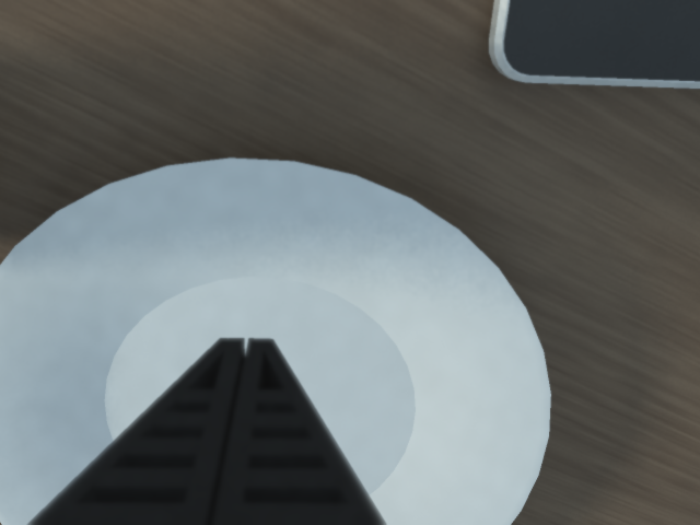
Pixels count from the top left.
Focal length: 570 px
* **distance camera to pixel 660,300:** 193 millimetres.
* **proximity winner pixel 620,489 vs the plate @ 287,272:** The plate @ 287,272.
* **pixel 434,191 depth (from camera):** 173 millimetres.
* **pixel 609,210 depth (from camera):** 179 millimetres.
